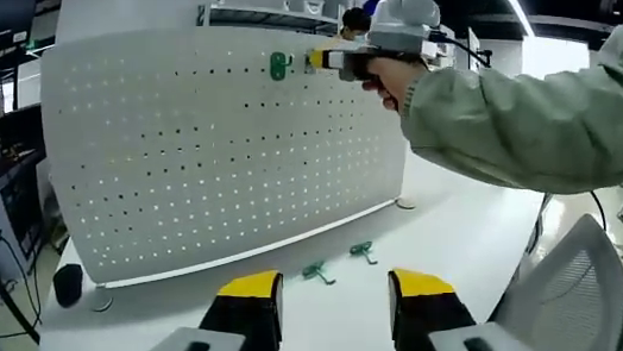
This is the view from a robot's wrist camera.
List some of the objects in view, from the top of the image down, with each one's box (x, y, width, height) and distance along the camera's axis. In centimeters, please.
1. white pegboard: [42, 27, 363, 256]; 29.2 cm
2. green plastic hook: [270, 51, 22, 30]; 35.7 cm
3. green plastic hook: [350, 242, 28, 23]; 42.2 cm
4. green plastic hook: [302, 261, 33, 25]; 36.6 cm

